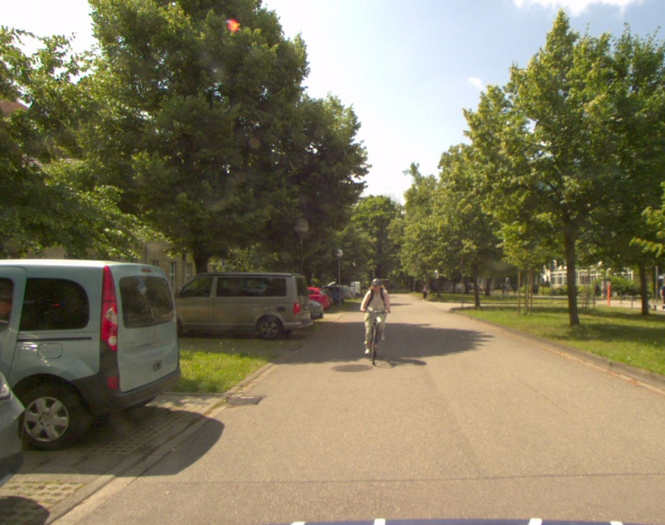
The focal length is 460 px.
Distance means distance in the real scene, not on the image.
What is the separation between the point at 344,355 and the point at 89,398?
728 centimetres

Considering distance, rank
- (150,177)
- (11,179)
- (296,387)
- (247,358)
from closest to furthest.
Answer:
(296,387) → (11,179) → (247,358) → (150,177)

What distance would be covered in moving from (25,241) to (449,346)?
9209mm

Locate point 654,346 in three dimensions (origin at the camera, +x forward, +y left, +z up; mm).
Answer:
(9464, -7182, -1875)

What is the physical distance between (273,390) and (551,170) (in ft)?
28.2

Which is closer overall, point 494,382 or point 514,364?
point 494,382

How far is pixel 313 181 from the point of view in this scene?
16.1 m

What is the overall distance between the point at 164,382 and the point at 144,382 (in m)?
0.51

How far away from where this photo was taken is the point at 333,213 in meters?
16.5

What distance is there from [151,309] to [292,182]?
1237cm

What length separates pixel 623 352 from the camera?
9.03m

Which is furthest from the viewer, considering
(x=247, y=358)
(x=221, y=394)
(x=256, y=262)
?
(x=256, y=262)

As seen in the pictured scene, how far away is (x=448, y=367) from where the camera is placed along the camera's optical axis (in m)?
8.92

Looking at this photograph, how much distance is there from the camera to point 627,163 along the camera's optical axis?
1150cm

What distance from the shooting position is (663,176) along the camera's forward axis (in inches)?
383

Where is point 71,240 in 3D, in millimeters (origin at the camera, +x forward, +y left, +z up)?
(9947, 5179, 394)

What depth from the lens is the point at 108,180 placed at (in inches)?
632

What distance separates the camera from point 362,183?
17.9 m

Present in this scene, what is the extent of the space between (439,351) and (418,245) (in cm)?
1612

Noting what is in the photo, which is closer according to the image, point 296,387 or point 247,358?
point 296,387

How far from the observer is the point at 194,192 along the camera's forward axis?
14.6m

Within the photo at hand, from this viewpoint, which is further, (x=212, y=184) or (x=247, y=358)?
(x=212, y=184)

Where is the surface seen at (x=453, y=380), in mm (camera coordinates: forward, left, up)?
(7750, -2130, -2054)
